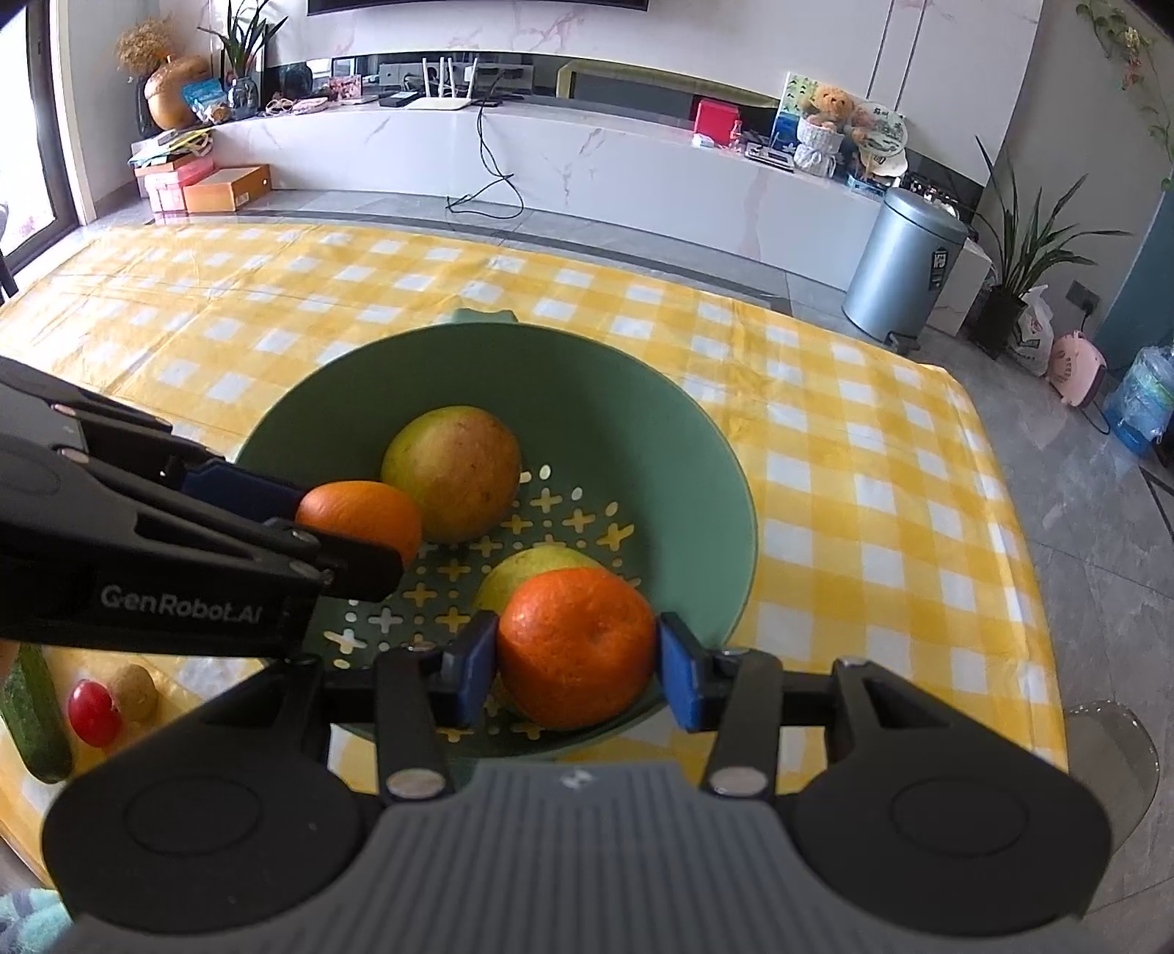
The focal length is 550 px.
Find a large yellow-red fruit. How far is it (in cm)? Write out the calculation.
Position in the image: (450, 472)
Edges: (417, 417), (497, 523)
Apparent span = √((497 - 417)² + (523 - 417)²) = 133 px
True span ≈ 6.0 cm
Distance from the camera = focal length · true span / apparent span = 550 · 6.0 / 133 = 24.8 cm
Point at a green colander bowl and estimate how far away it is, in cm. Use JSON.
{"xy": [660, 455], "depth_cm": 24.9}
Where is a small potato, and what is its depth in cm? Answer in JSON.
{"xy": [136, 692], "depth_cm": 17.2}
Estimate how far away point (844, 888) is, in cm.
3.8
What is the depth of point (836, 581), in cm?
27.5
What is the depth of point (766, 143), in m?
1.389
